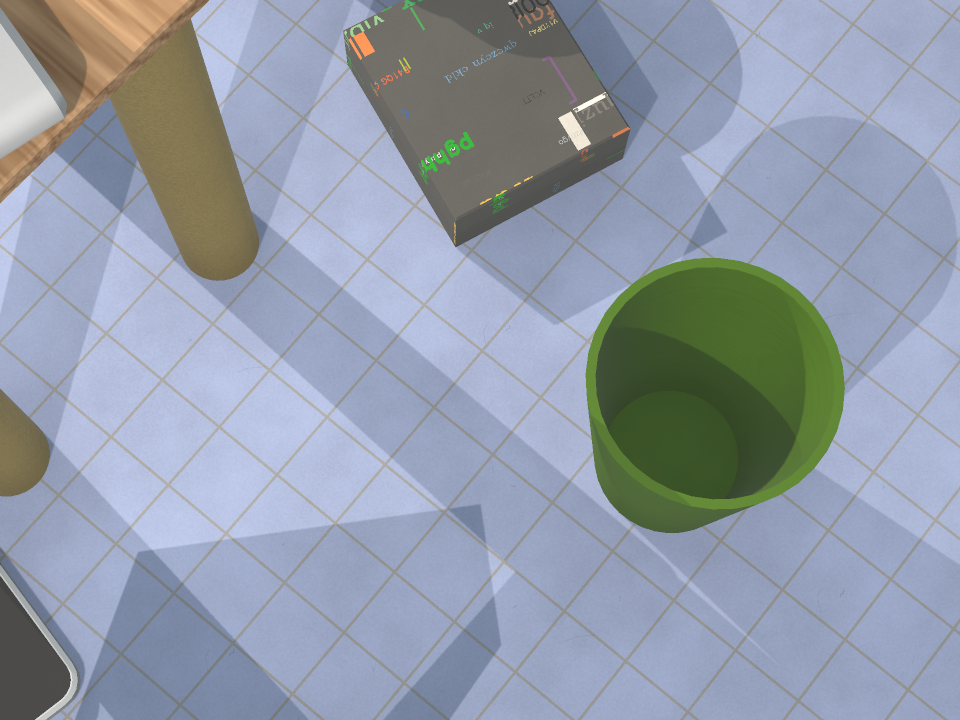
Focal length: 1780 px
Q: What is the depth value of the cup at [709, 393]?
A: Roughly 24.9 inches.
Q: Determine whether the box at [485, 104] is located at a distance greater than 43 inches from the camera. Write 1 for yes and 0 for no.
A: 0
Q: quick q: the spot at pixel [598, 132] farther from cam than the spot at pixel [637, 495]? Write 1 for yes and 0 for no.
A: 1
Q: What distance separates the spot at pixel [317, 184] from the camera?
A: Roughly 26.2 inches from the viewpoint.
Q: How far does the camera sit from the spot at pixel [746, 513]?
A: Depth: 25.0 inches.
